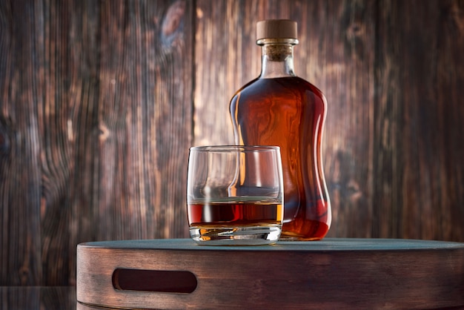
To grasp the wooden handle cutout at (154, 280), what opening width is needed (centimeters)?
2.0 cm
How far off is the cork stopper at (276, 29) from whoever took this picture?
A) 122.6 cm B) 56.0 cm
A) 122.6 cm
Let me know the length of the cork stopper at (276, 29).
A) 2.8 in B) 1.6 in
B) 1.6 in
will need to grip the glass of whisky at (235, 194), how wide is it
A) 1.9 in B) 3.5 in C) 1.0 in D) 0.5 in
B) 3.5 in
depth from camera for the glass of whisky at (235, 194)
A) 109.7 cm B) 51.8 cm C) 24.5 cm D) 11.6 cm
A) 109.7 cm
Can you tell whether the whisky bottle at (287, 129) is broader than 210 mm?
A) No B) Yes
A) No
